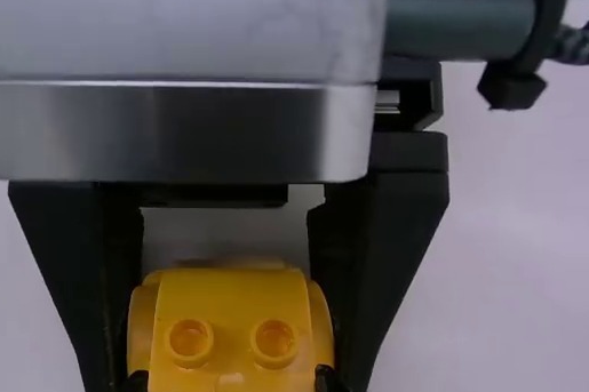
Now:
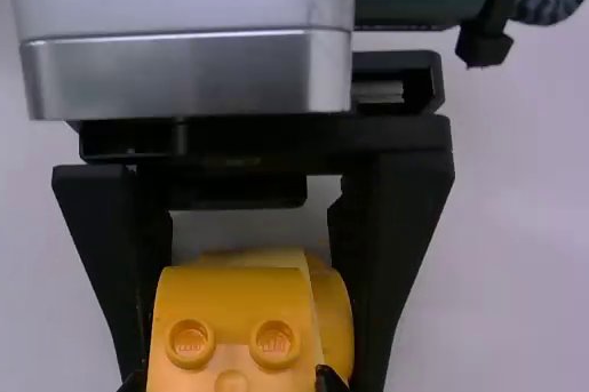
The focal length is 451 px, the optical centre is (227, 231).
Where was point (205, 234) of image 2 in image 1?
[168, 236]
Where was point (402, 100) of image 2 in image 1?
[397, 111]
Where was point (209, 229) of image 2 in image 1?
[173, 229]
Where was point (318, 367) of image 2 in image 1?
on the gripper
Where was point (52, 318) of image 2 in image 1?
out of view
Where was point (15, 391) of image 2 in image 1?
out of view
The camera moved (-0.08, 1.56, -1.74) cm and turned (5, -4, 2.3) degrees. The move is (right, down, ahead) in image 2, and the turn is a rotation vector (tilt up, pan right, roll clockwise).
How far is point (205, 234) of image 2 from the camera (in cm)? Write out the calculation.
Same point in image 1: (168, 236)
Lens distortion: small
Without the rotation = (168, 236) rotated by (-5, 4, -2.3) degrees = (201, 277)
Shift in y = 277 - 234 = 43 px
Pixels from centre = 277 - 231 = 46 px
Depth = (focal length × move down - pixels from centre × move ahead) / shift = (451 × 1.56 - 46 × (-1.74)) / 43 = (703.56 - (-80.04)) / 43 = 783.6 / 43 = 18.2 cm
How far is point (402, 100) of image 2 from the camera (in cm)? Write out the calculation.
Same point in image 1: (397, 111)
Lens distortion: small
Without the rotation = (397, 111) rotated by (-5, 4, -2.3) degrees = (426, 142)
Shift in y = 142 - 100 = 42 px
Pixels from centre = 142 - 231 = -89 px
Depth = (focal length × move down - pixels from centre × move ahead) / shift = (451 × 1.56 - (-89) × (-1.74)) / 42 = (703.56 - 154.86) / 42 = 548.7 / 42 = 13.1 cm
